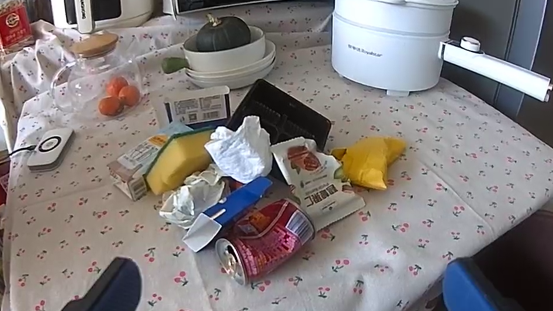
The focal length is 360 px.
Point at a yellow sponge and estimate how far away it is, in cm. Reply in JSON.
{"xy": [184, 155], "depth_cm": 34.7}
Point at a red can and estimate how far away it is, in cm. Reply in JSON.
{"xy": [265, 237], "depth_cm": 32.9}
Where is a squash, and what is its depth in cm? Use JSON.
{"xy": [223, 34], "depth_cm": 59.5}
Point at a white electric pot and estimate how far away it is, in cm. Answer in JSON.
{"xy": [389, 26], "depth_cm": 53.9}
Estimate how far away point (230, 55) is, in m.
0.581
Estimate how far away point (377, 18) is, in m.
0.540
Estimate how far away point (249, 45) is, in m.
0.587
